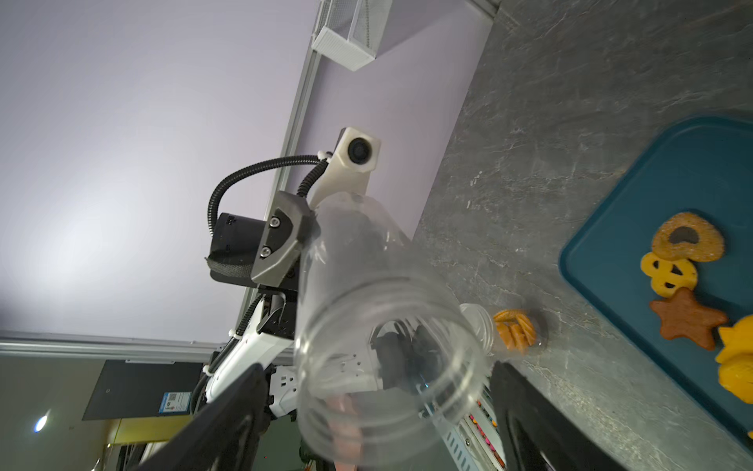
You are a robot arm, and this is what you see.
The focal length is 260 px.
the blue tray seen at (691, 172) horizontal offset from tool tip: 0.339 metres to the right
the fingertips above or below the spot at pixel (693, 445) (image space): above
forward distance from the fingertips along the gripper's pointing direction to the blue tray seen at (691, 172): 0.223 metres
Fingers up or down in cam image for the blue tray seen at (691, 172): up
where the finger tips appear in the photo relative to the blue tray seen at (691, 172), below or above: below
